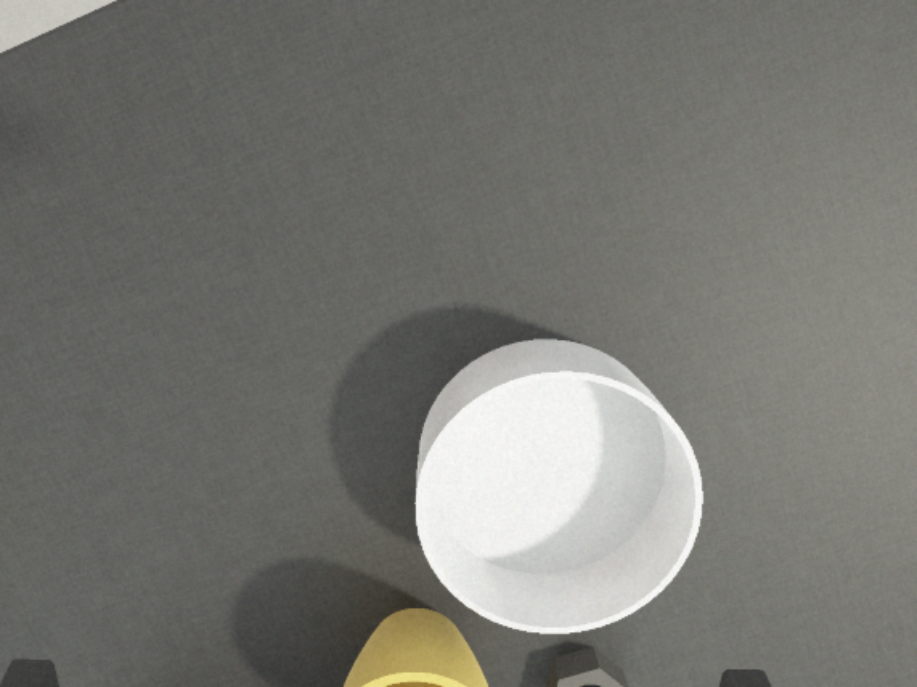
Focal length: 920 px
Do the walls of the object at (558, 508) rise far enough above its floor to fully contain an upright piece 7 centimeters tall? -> no
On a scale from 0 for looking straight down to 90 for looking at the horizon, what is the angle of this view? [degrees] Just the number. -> 14
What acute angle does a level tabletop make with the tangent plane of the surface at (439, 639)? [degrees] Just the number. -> 79
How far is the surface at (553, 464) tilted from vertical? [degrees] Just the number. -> 90
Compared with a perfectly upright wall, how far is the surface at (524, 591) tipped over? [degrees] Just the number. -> 1
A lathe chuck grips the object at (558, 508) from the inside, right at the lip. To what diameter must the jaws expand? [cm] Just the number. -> 10
